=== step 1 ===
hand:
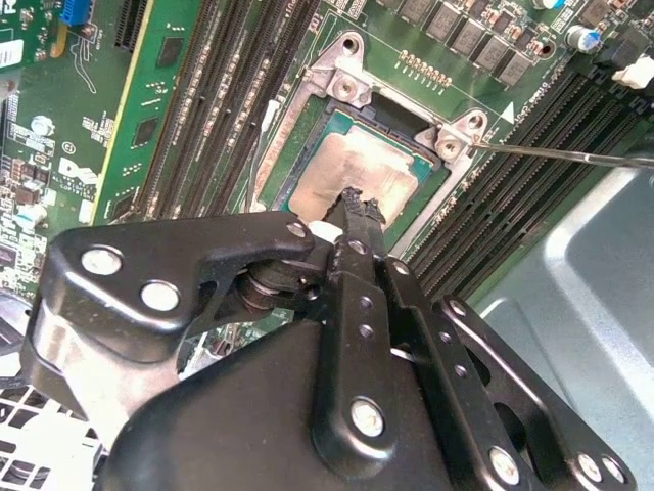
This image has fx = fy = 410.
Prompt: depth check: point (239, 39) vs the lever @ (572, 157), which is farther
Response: The farther one is point (239, 39).

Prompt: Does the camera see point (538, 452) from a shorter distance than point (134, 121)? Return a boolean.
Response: True

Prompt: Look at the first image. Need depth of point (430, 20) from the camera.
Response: It's about 135 mm away.

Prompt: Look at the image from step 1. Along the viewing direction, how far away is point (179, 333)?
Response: Estimated at 66 mm.

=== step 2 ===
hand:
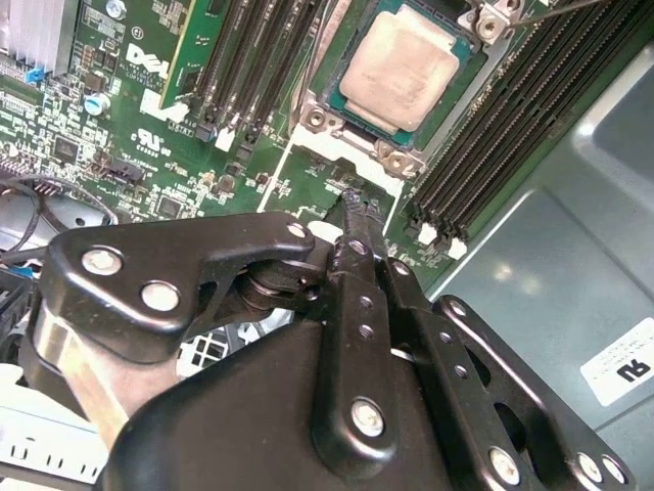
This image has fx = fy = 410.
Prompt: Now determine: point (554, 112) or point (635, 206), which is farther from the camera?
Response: Looks like point (554, 112).

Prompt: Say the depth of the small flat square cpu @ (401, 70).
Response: Estimated at 178 mm.

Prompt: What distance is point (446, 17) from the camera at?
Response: 171 mm from the camera.

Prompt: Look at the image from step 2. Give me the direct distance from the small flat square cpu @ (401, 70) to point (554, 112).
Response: Somewhere around 80 mm.

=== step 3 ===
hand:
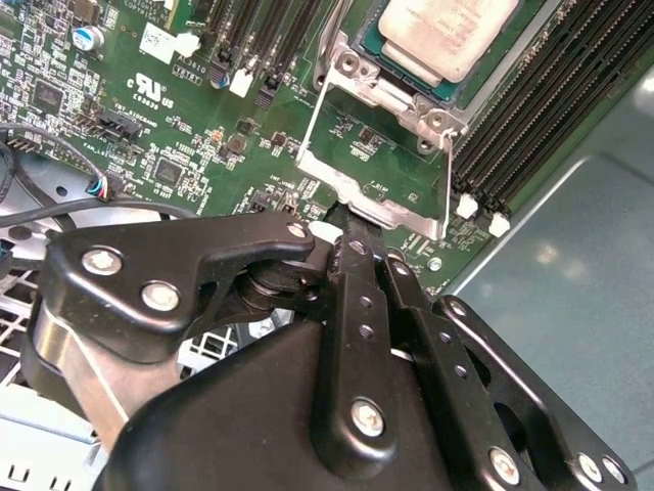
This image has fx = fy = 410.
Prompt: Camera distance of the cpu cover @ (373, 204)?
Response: Depth: 155 mm.

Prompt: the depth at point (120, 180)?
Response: About 198 mm from the camera.

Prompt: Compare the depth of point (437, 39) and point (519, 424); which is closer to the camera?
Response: Point (519, 424) is nearer the lens.

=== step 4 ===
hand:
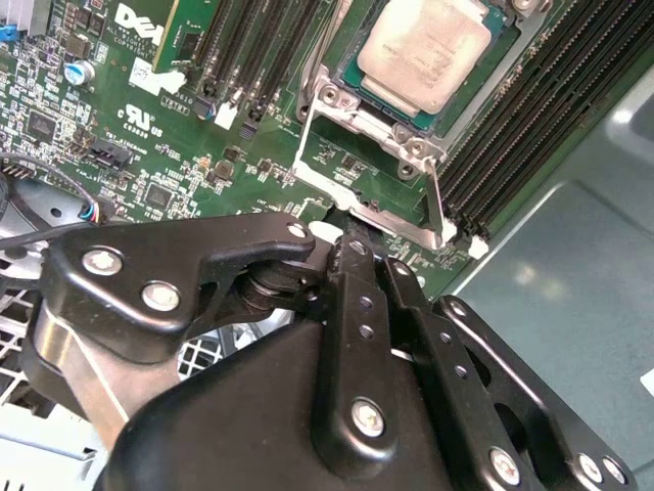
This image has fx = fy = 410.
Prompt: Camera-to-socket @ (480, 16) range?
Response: 155 mm, roughly.

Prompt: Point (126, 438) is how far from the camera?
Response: Close to 52 mm.

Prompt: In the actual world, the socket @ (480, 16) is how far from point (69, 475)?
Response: About 271 mm, straight-line.

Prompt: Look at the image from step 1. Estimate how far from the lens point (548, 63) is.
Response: 144 mm.

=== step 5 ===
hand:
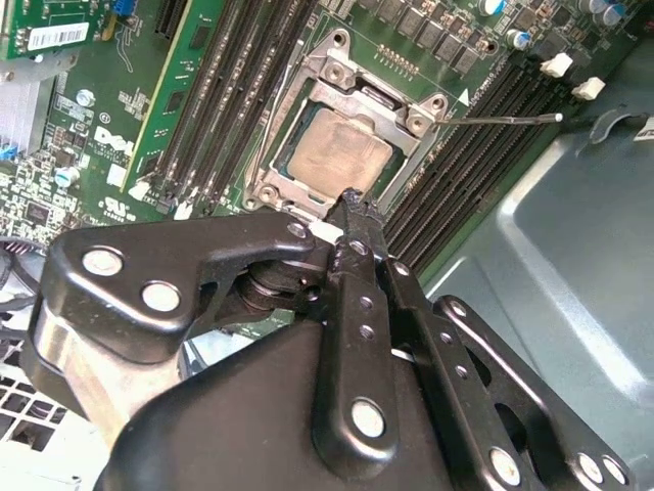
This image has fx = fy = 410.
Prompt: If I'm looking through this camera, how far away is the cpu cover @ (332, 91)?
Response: 185 mm from the camera.

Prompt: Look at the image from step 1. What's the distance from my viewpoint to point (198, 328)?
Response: It's 96 mm away.

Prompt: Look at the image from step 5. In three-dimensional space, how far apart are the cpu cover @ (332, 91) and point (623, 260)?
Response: Straight line: 137 mm.

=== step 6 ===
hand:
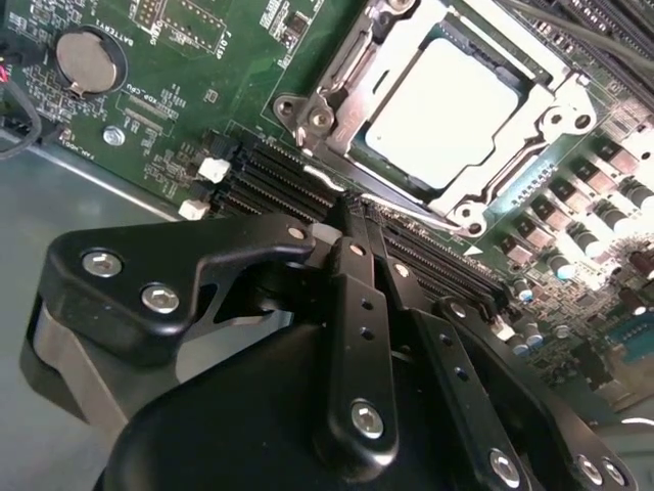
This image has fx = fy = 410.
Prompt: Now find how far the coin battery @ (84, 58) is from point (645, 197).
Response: They're about 213 mm apart.

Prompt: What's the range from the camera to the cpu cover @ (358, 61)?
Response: Roughly 135 mm from the viewpoint.

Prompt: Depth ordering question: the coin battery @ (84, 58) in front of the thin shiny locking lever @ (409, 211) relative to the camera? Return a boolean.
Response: True

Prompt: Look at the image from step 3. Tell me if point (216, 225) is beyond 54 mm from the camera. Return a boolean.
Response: True

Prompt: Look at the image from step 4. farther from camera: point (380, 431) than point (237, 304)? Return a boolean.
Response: False

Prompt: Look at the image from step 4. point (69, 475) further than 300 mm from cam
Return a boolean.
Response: False

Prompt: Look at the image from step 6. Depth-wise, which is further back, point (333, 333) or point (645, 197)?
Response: Point (645, 197) is more distant.

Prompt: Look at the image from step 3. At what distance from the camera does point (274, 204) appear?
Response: 206 mm or so.

